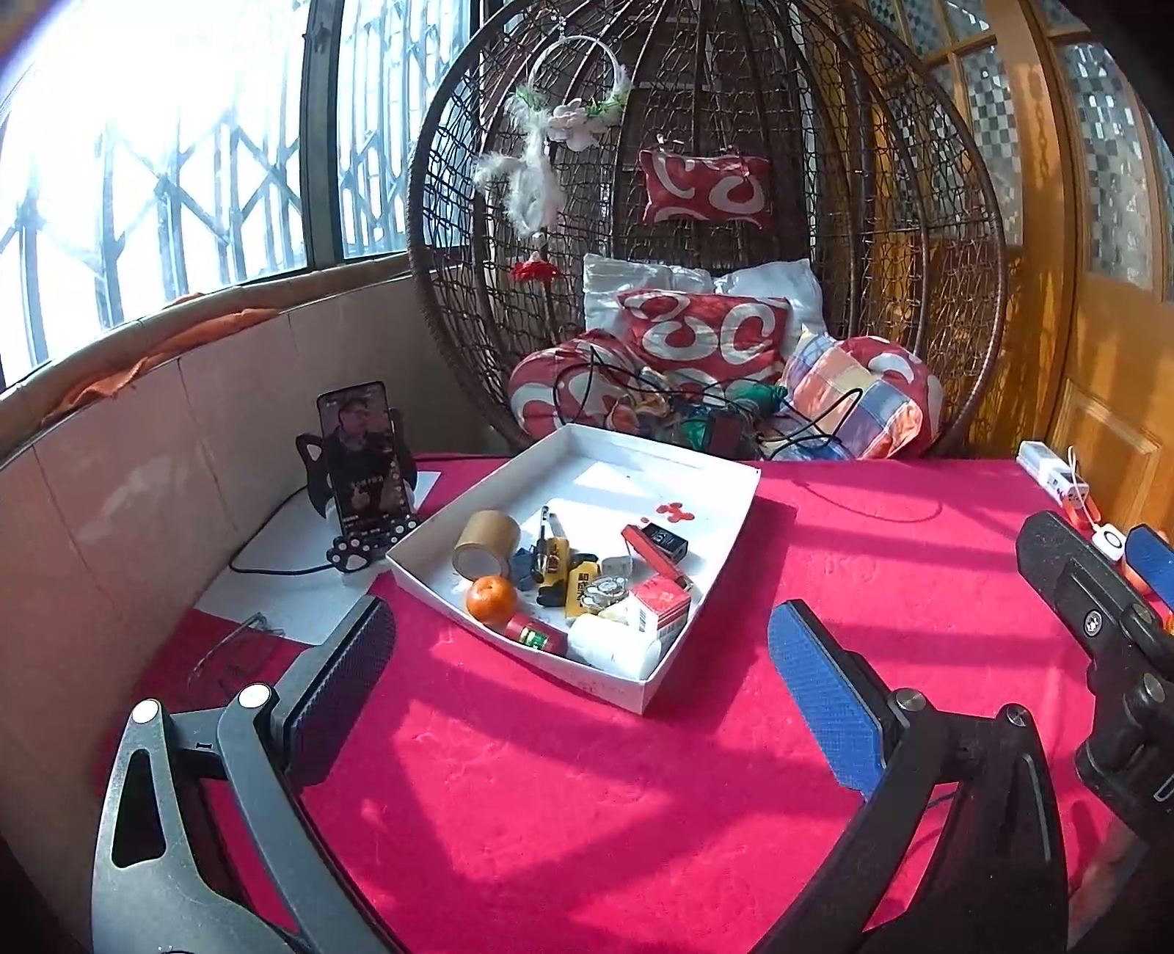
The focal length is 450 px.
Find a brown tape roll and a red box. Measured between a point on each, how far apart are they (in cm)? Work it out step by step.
Brown tape roll: at (486, 542), depth: about 36.2 cm
Red box: at (661, 602), depth: about 29.3 cm
Gap across the image: about 13.5 cm
Depth gap = 36.2 - 29.3 = 6.9 cm
Straight-line distance = sqrt(gap across the image^2 + depth gap^2) = sqrt(13.5^2 + 6.9^2) = 15.2 cm
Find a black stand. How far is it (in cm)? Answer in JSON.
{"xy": [352, 554], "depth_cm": 37.2}
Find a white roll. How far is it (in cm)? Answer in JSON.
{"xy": [613, 646], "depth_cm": 28.1}
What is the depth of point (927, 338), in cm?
63.7
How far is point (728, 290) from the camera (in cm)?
97.1
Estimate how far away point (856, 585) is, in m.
0.35
